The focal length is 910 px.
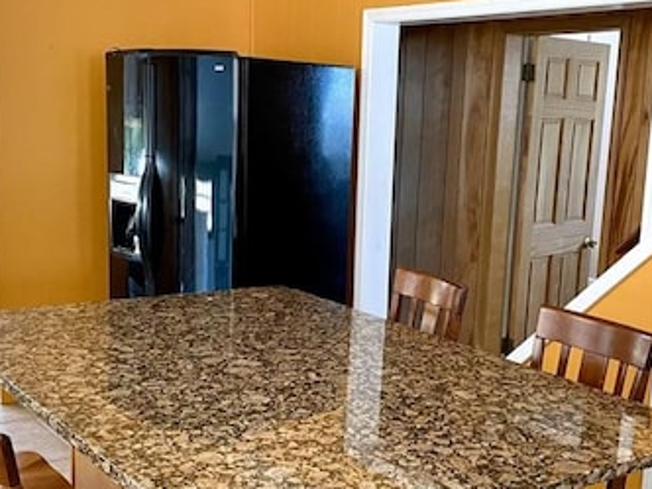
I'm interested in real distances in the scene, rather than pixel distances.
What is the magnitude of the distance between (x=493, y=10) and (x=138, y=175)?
68.6 inches

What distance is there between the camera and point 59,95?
4536 millimetres

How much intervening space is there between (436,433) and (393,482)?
0.88ft

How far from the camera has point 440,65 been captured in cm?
483

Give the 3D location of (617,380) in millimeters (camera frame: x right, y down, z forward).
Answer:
(735, 342, 2266)

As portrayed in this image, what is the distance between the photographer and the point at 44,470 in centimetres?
221

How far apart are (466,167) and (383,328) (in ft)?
7.61

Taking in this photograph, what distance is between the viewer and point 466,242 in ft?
15.7

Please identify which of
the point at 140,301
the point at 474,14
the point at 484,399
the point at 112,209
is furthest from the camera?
the point at 112,209

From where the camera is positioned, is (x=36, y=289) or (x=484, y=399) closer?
(x=484, y=399)

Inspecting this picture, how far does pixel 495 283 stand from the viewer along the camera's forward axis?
4.78m

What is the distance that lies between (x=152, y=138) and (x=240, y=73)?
0.49 m

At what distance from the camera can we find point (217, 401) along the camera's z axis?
1.89 metres

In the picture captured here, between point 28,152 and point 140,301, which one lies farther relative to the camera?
point 28,152

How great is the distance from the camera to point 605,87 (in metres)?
5.11

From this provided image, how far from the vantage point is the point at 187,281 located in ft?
13.7

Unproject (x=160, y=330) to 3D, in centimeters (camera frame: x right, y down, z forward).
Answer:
(-45, 24, 247)

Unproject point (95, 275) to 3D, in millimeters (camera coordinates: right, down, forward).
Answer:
(-1203, 166, 4741)

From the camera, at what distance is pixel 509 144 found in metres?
4.65

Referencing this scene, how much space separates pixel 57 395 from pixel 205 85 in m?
2.37

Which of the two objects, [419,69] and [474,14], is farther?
[419,69]

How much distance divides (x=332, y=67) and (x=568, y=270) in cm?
181

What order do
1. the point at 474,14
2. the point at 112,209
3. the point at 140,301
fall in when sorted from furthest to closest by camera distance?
the point at 112,209
the point at 474,14
the point at 140,301
